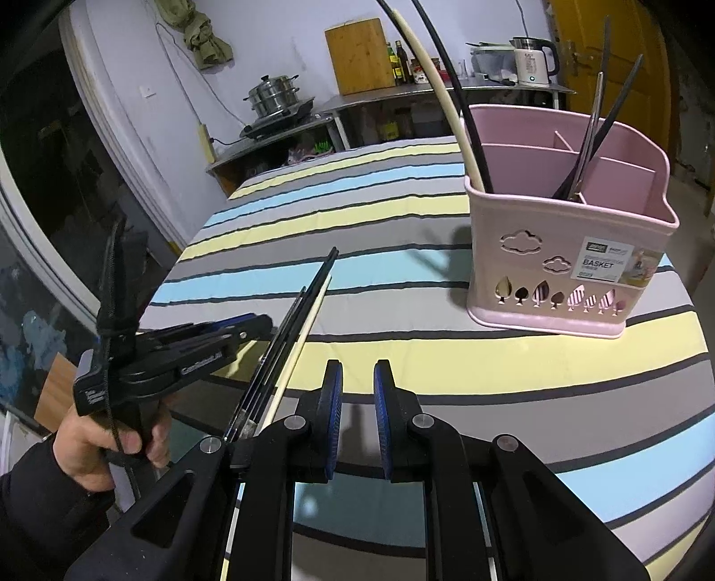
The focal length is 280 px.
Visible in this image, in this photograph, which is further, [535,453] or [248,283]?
[248,283]

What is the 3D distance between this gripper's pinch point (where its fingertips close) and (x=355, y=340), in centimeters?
9.3

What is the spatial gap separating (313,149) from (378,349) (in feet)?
4.036

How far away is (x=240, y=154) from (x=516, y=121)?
136.2 centimetres

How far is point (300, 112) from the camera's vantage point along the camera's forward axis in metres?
1.093

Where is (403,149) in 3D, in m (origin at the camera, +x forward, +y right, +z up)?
(0.458, 0.090, 0.282)

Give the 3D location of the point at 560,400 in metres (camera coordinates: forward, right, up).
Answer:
(0.137, 0.137, -0.068)

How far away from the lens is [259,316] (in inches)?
9.37

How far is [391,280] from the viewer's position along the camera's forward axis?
0.831 feet

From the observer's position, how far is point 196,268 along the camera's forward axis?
0.397m

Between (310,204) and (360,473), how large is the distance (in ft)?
1.217

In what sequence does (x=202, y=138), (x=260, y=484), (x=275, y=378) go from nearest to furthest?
1. (x=260, y=484)
2. (x=275, y=378)
3. (x=202, y=138)

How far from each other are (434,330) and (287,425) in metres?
0.155

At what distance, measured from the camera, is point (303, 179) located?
0.494 meters

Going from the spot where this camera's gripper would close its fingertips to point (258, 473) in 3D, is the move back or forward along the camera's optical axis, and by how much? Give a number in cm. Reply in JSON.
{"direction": "back", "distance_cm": 7.3}

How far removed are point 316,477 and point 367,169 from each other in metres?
0.462

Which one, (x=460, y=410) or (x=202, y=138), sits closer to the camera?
(x=460, y=410)

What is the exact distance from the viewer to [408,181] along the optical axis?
367mm

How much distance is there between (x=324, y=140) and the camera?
1135 mm

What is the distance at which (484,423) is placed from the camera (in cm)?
14.9

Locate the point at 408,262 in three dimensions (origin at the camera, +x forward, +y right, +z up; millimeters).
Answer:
(262, 51, 36)

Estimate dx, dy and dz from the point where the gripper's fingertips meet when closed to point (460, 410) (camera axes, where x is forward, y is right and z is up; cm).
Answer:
(3.1, 6.7, -3.6)

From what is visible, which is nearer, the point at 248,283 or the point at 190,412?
the point at 190,412

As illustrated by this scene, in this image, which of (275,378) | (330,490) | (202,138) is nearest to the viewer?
(330,490)

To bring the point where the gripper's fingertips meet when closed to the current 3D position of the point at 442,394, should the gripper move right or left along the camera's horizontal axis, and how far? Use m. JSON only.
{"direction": "right", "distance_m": 0.058}

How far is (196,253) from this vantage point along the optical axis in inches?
17.11

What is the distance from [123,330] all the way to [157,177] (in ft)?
4.239
